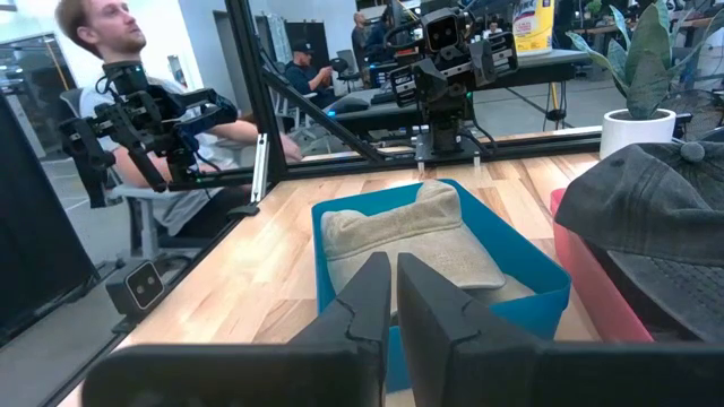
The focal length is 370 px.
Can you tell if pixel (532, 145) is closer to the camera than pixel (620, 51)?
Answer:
no
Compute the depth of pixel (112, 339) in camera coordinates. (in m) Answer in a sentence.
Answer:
From the lens, pixel (112, 339) is about 0.397 m away.
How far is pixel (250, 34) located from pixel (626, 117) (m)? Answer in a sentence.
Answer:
Pixel (250, 34) and pixel (626, 117) sit about 0.681 m from each other.
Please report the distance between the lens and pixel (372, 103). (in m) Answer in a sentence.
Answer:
From the lens, pixel (372, 103) is about 1.053 m away.
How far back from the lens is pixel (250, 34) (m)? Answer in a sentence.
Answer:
The range from the camera to pixel (250, 34) is 0.699 m.
